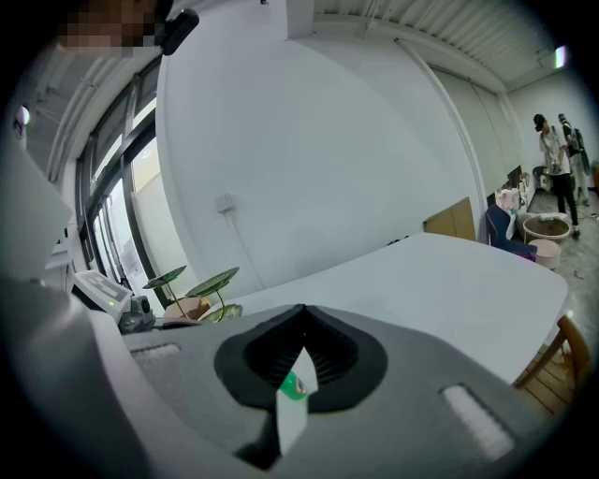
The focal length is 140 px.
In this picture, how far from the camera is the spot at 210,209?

Around 27.6 inches.

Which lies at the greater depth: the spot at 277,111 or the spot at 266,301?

The spot at 277,111.

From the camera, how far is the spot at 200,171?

Around 26.3 inches.

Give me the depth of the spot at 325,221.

Around 28.3 inches.

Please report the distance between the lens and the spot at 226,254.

Around 28.9 inches.

